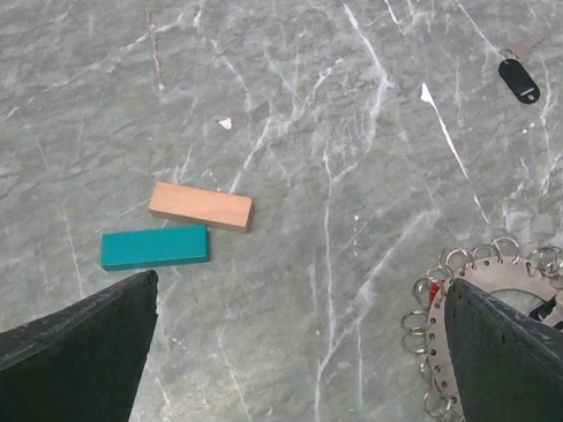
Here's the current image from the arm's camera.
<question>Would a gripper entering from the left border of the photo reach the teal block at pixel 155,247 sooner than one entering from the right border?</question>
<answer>Yes</answer>
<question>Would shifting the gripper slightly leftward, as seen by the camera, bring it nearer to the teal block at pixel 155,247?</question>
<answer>Yes</answer>
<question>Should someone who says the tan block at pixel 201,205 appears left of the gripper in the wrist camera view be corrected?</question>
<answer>No</answer>
